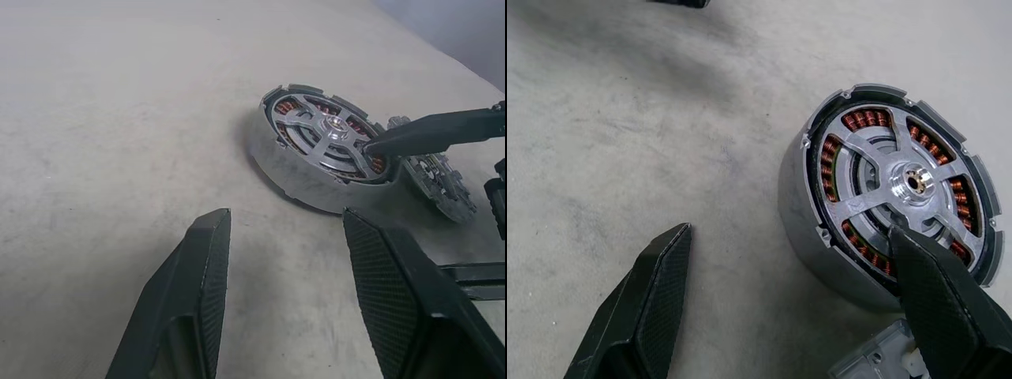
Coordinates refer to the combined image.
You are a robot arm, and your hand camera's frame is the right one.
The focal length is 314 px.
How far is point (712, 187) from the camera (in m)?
0.119
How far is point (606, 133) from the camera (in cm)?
11.5
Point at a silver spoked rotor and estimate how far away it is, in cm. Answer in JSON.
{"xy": [864, 160], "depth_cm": 11.1}
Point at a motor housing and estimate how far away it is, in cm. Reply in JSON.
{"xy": [792, 212], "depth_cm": 10.9}
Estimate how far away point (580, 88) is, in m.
0.119
